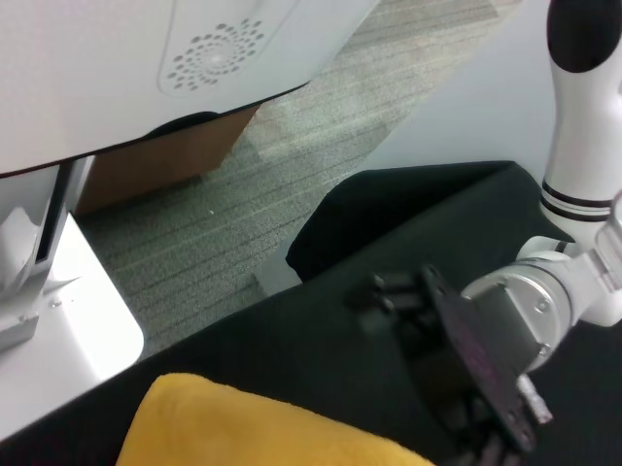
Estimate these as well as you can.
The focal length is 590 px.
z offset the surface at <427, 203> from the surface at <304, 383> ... 333 millimeters.
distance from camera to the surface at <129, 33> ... 191 millimeters.
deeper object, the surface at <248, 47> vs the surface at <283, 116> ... The surface at <283, 116>.
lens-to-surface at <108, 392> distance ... 447 millimeters.
